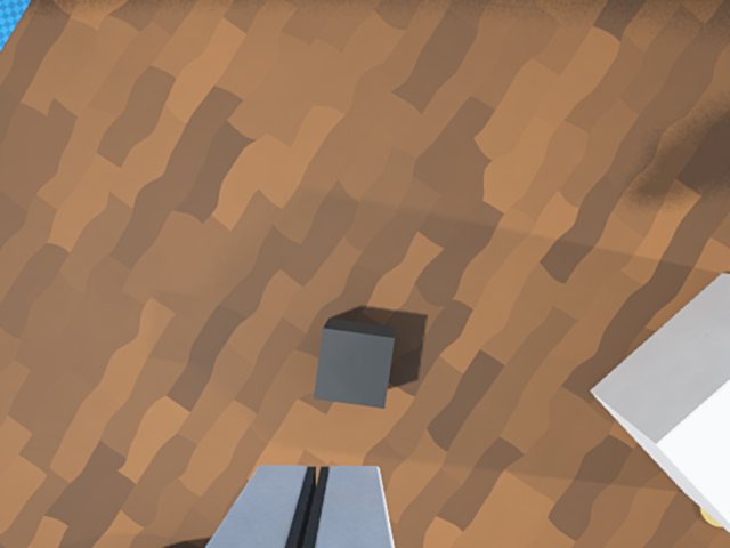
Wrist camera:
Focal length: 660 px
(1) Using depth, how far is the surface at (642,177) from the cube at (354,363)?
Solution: roughly 0.203m
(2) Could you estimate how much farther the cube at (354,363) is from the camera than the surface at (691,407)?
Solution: roughly 0.059m
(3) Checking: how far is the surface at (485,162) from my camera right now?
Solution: roughly 0.393m
